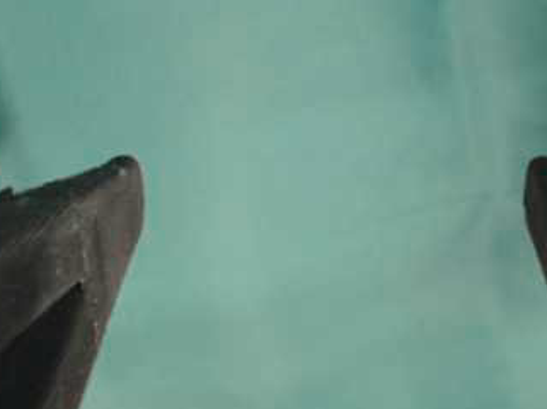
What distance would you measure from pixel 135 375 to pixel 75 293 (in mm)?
343

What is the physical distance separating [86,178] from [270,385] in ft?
1.132

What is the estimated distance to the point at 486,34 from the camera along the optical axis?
1.307 ft

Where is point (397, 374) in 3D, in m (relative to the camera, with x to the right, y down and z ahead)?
(0.055, 0.075, 0.484)

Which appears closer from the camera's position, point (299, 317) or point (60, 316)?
point (60, 316)

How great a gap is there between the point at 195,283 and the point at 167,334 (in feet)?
0.096

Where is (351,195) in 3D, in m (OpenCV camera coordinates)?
(0.031, -0.004, 0.434)

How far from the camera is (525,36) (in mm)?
399

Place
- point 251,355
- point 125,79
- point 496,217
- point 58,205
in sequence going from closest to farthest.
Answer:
point 58,205 → point 125,79 → point 496,217 → point 251,355

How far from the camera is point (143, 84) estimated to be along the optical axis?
40.5cm

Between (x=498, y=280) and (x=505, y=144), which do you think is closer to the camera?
(x=505, y=144)

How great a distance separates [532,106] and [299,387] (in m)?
0.165

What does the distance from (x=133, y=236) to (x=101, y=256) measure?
0.044 feet

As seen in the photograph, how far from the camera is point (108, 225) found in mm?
151

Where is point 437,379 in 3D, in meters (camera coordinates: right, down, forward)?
(0.073, 0.078, 0.486)

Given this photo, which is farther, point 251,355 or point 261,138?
point 251,355

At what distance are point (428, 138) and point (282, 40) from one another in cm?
7.1

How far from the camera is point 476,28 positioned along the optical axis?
396 millimetres

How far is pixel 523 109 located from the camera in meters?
0.416

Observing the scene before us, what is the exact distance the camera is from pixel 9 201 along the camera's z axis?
13.9 centimetres

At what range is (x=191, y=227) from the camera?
44.0 centimetres

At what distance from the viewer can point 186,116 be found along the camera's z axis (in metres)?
0.413

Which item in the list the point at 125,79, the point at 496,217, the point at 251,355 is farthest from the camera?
the point at 251,355
